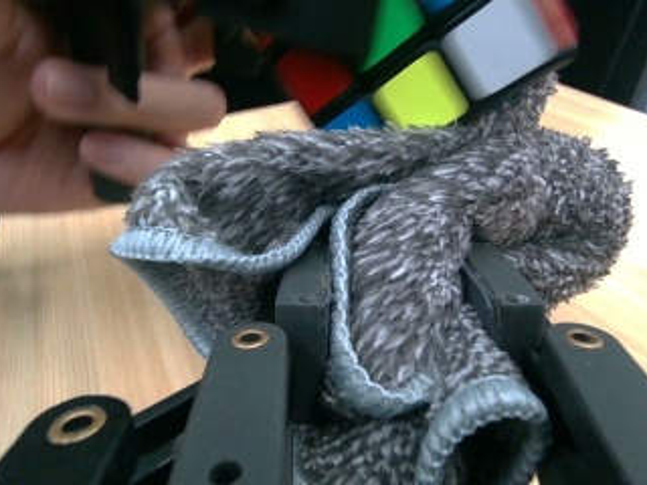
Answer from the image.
In this image, the depth of the spot at pixel x=494, y=267 is roughly 8 centimeters.
From the look of it, the spot at pixel x=514, y=148 is 9 centimeters from the camera.
In camera coordinates, the spot at pixel x=427, y=184 has a depth of 8 centimeters.
Going straight from the spot at pixel x=514, y=148 to the spot at pixel x=324, y=243 covers 4 centimeters.
The depth at the spot at pixel x=217, y=318 is 9 centimeters.
The spot at pixel x=451, y=289 has a depth from the camera of 8 centimeters.
In terms of distance to the camera, between the spot at pixel x=324, y=243 and the spot at pixel x=611, y=112 the larger belongs to the spot at pixel x=611, y=112.
